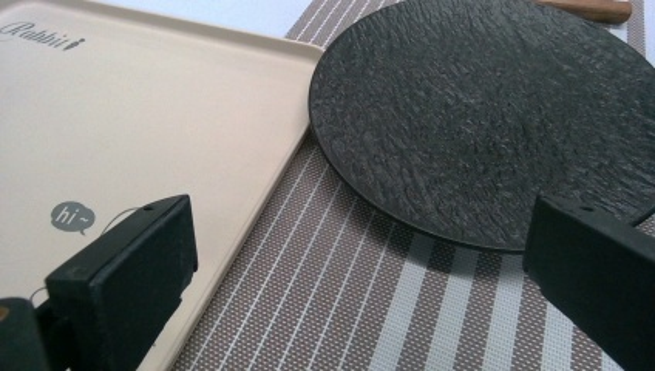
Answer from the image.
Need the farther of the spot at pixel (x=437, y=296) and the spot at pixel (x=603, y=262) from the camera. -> the spot at pixel (x=437, y=296)
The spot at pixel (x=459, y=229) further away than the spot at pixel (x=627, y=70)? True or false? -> false
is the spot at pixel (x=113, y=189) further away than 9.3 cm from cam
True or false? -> true
